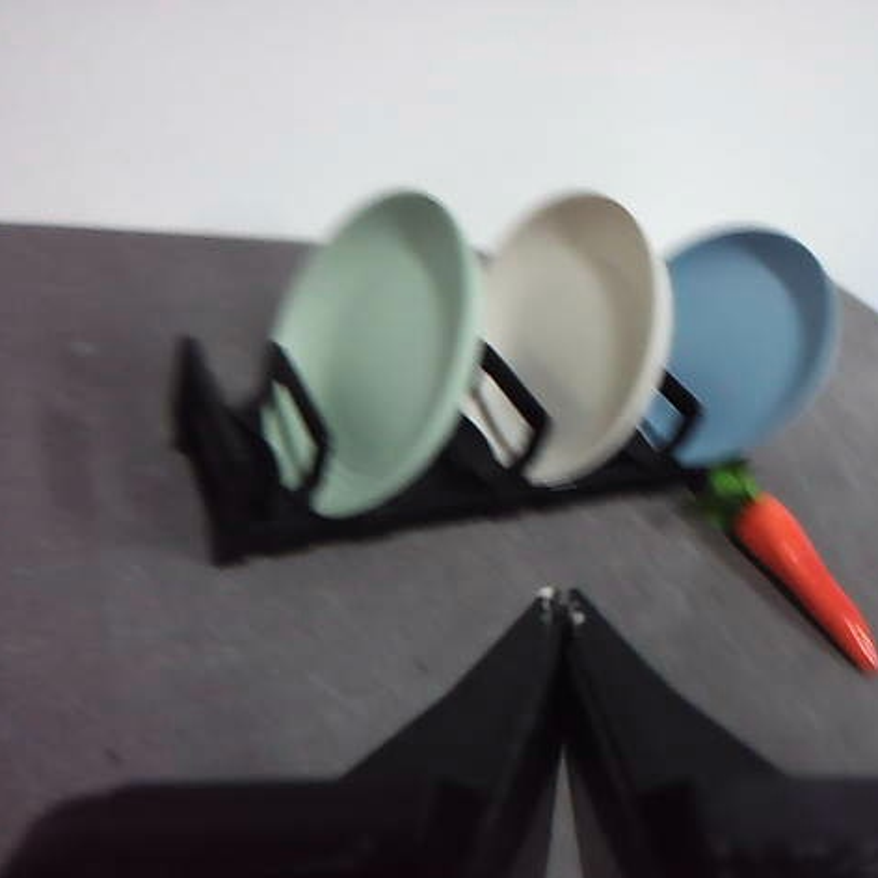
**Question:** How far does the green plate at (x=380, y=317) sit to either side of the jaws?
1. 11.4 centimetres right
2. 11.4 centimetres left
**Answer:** 2. 11.4 centimetres left

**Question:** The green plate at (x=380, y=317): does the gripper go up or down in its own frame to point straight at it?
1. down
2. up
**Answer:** 1. down

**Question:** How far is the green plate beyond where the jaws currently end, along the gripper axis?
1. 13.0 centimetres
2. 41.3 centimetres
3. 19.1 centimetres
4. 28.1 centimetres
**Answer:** 2. 41.3 centimetres

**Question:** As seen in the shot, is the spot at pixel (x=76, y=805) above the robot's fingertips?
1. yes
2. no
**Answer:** 2. no

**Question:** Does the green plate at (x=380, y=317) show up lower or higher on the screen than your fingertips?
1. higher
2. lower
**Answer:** 1. higher

